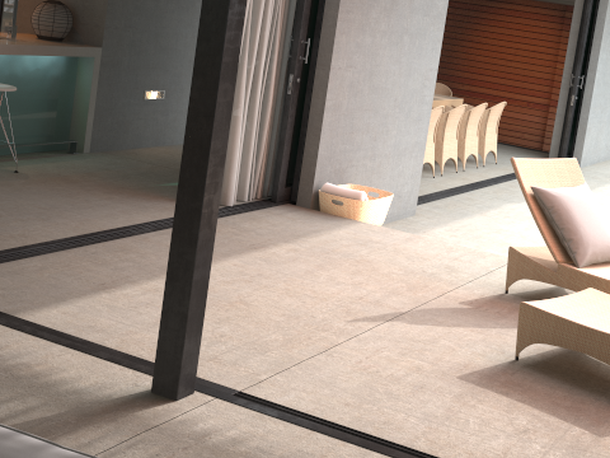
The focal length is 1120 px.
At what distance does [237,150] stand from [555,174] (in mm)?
2359

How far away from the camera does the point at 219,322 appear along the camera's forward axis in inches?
219

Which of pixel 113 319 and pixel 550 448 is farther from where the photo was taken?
pixel 113 319

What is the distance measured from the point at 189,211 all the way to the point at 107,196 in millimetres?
3785

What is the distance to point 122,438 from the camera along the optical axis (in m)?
4.06

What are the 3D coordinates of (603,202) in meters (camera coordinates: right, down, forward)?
(3.49, -0.30, 13.02)

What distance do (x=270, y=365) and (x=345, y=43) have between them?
160 inches

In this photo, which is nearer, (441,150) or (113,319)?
(113,319)

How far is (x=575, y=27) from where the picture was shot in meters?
15.7

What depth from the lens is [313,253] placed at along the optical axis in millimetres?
7240

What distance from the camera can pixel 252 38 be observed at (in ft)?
26.6

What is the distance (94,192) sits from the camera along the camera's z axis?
8.05 meters

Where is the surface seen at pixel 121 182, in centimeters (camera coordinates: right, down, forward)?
(-138, -36, 855)

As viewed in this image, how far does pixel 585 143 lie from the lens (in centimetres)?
1588

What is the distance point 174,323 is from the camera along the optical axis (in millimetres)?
4418

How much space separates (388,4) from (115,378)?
529 cm

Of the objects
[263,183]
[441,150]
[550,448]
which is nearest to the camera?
[550,448]

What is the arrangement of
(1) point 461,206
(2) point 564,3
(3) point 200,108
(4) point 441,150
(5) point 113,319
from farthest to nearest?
(2) point 564,3 > (4) point 441,150 > (1) point 461,206 > (5) point 113,319 > (3) point 200,108

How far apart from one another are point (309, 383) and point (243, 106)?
359cm

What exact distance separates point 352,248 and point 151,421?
11.4 feet

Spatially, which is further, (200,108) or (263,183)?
(263,183)

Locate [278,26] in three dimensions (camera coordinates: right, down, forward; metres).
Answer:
(-0.20, -1.51, 8.31)

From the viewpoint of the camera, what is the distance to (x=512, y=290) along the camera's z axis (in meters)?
7.01
